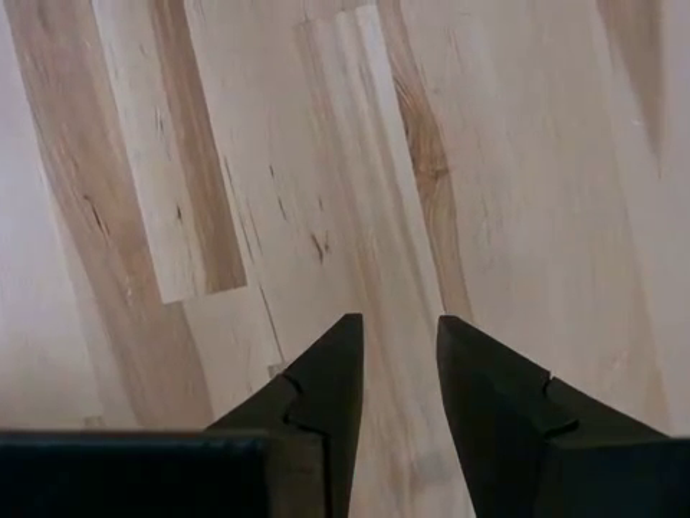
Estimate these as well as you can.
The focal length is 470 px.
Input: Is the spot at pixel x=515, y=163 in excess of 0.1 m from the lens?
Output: Yep.
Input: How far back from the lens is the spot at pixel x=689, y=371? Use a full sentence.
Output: The z-distance from the camera to the spot at pixel x=689, y=371 is 0.20 m.
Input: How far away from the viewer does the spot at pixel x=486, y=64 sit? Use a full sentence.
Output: The spot at pixel x=486, y=64 sits 0.21 m from the camera.
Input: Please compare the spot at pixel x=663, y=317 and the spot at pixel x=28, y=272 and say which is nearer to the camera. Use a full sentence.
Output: In this photo, of the spot at pixel x=663, y=317 and the spot at pixel x=28, y=272, the one closer to the camera is the spot at pixel x=663, y=317.
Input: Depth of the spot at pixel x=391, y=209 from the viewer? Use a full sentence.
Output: The depth at the spot at pixel x=391, y=209 is 0.21 m.
